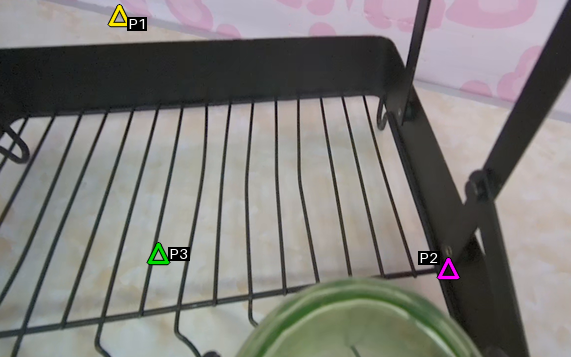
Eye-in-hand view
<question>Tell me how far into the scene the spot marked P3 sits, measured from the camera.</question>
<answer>21.7 centimeters</answer>
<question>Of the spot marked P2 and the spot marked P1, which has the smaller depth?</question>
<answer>the spot marked P2</answer>
